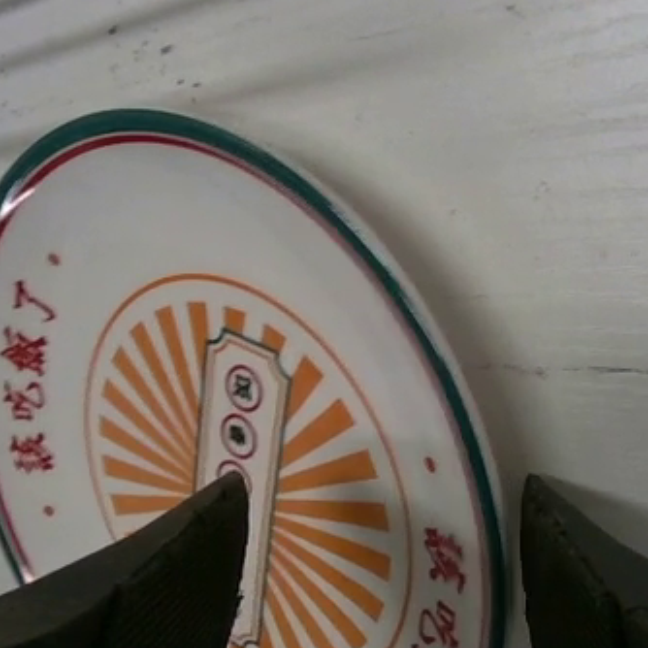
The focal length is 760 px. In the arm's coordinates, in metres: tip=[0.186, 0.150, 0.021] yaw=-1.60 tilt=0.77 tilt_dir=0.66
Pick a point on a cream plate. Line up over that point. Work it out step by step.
Cream plate: pixel (185, 319)
Where the gripper would land: (407, 478)
Gap right in the picture ≈ -0.066 m
Gap up in the picture ≈ 0.026 m
Picture right, in the arm's axes = (cos(yaw), sin(yaw)) = (cos(-1.60), sin(-1.60)) = (-0.029, -1.000)
Picture up, in the arm's axes = (-sin(yaw), cos(yaw)) = (1.000, -0.029)
Move = gap right * picture right + gap up * picture up = -0.066 * (-0.029, -1.000) + 0.026 * (1.000, -0.029) = (0.028, 0.065) m
Goal = tip + move = (0.186, 0.150) + (0.028, 0.065) = (0.214, 0.215) m
Distance to move = sqrt(0.028^2 + 0.065^2) = 0.071 m
Already lined up (within 0.02 m)? 0.071 >= 0.02, so no
